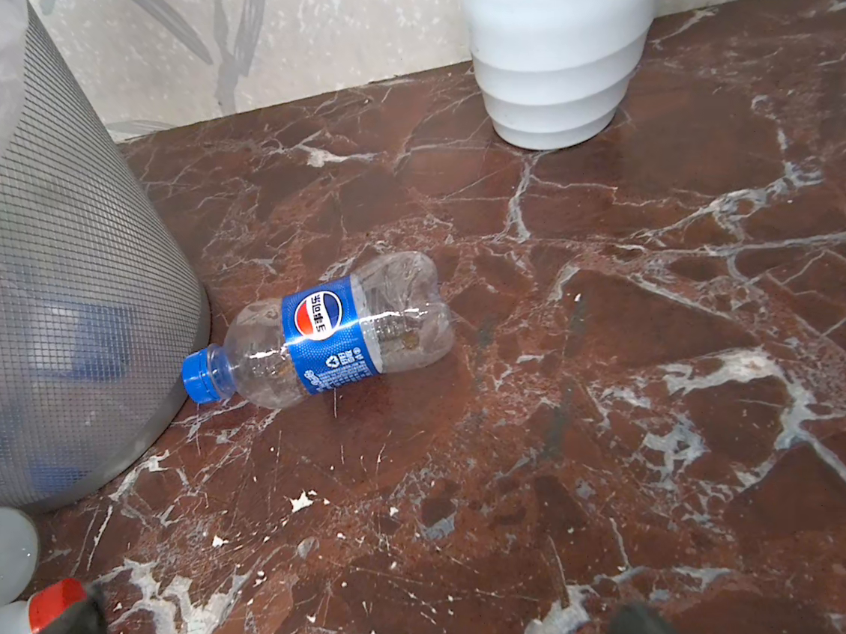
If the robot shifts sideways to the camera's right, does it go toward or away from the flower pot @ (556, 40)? toward
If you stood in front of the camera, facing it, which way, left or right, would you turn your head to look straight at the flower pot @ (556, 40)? left
